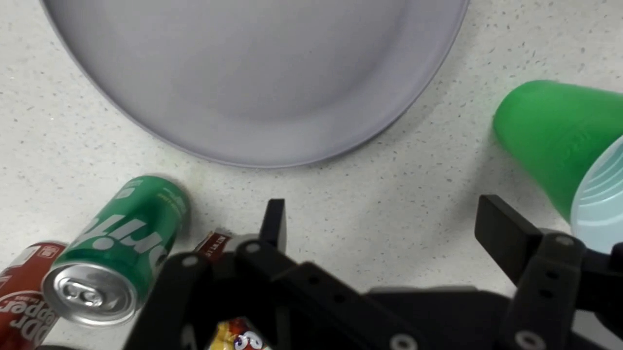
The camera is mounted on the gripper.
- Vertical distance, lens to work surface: 0.26 meters
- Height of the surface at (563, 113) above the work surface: 0.07 meters
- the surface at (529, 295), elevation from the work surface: 0.20 meters
